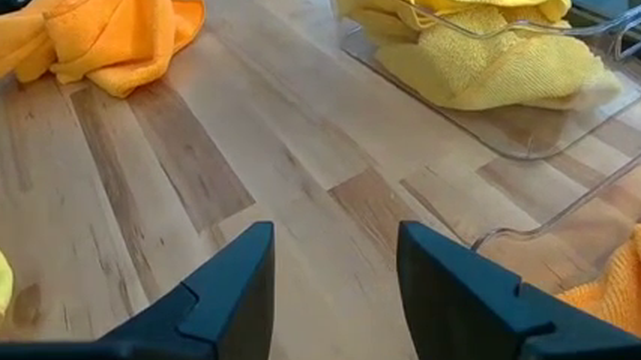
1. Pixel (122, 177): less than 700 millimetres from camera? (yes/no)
Yes
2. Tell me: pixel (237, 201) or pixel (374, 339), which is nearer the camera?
pixel (374, 339)
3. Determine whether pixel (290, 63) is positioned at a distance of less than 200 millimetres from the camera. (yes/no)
No
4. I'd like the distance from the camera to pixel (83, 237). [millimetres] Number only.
325
